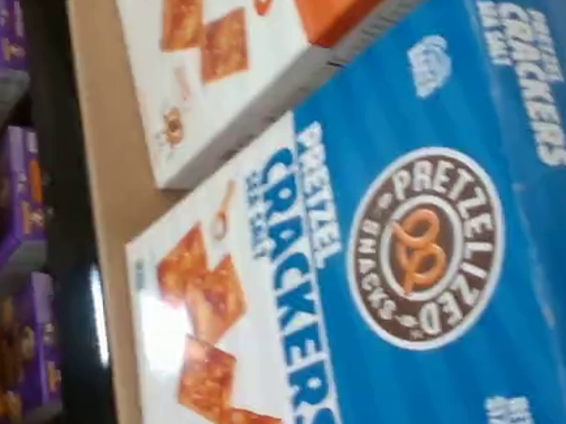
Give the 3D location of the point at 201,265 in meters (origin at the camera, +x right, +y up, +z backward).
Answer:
(-0.032, -0.021, -0.312)

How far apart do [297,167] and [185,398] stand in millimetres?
107

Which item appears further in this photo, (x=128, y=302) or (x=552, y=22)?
(x=128, y=302)

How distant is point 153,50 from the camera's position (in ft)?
1.32

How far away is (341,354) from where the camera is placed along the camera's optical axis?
0.785ft

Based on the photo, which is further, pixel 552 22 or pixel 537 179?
pixel 552 22

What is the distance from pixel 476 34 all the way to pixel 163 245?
0.17 metres

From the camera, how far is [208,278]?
0.31 meters

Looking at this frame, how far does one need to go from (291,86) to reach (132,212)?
11.1 cm

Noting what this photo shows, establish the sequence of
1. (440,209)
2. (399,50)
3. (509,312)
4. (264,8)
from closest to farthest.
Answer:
(509,312)
(440,209)
(399,50)
(264,8)

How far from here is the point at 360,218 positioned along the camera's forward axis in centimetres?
24.2

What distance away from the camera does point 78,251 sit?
397 millimetres

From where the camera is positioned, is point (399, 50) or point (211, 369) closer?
point (399, 50)

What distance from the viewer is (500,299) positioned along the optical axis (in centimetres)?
19.6

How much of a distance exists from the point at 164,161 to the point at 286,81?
0.313 ft

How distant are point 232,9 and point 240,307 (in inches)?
5.34

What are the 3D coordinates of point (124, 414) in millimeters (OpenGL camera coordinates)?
(-69, -88, -341)

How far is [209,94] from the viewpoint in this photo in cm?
35.9

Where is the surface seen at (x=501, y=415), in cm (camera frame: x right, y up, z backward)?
(5.3, -4.9, -19.0)

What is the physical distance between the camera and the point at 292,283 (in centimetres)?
26.3

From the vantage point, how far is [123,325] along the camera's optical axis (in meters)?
0.36

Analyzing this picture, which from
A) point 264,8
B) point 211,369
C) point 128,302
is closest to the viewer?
point 211,369

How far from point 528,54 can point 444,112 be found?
27 mm
